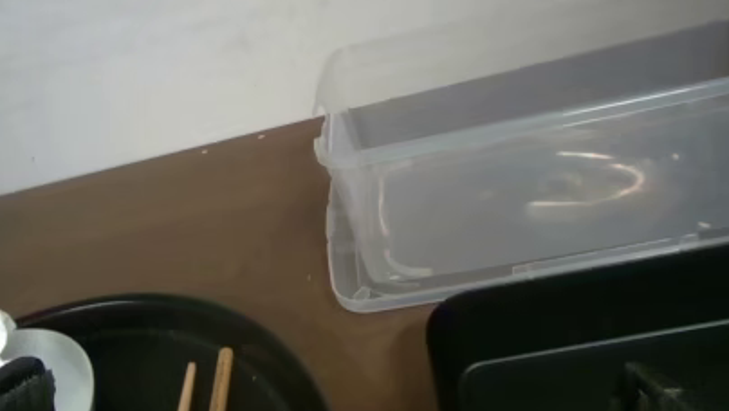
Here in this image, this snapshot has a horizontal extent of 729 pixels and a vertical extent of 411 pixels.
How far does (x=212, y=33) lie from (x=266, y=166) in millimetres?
147

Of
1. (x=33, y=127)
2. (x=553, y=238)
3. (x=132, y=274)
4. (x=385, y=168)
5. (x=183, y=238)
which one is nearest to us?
(x=385, y=168)

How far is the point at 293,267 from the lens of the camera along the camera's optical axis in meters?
0.412

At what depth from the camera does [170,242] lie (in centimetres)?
47.7

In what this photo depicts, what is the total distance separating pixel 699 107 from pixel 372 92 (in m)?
0.242

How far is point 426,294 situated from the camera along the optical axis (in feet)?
1.151

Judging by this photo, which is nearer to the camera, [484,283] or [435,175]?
[435,175]

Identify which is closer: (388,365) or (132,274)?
(388,365)

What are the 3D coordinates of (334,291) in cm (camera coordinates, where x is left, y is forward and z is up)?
(1.9, 37.3, -5.4)

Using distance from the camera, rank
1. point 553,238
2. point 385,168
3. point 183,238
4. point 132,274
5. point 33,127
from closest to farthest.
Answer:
point 385,168
point 553,238
point 132,274
point 183,238
point 33,127

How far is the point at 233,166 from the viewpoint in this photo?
22.39 inches

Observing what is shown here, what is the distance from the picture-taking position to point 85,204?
57.2 cm

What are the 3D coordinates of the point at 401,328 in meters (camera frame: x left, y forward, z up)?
(-0.020, 0.340, -0.070)

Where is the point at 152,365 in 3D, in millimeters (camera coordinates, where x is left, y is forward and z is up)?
(129, 353, -97)

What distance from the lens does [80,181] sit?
0.622 metres

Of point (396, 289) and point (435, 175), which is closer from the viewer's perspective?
point (435, 175)

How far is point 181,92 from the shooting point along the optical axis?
0.596 m

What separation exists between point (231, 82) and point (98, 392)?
0.348 m

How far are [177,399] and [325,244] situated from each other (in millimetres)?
150

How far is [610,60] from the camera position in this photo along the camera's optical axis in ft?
1.561

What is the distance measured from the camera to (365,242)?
349 mm

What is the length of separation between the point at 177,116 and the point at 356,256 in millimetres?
326

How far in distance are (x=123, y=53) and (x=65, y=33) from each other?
58 mm
